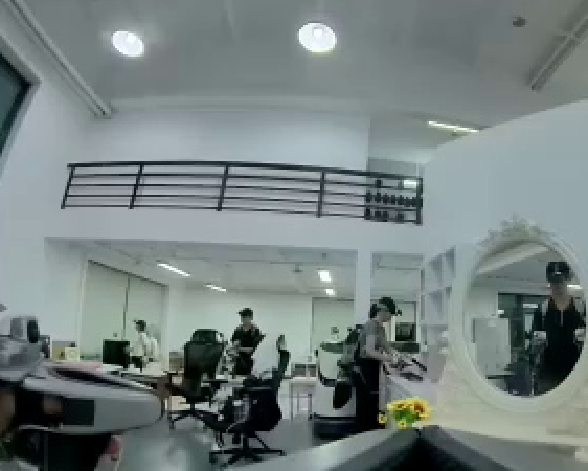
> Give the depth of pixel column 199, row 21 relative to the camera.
492 cm
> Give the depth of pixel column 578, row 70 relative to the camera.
371 cm
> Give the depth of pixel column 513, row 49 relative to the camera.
398 cm
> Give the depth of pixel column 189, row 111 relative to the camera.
598 cm
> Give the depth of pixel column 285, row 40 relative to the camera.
495 cm
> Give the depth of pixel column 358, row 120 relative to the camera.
535 cm
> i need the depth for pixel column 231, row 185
527 cm
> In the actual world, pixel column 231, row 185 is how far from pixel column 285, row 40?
243 cm
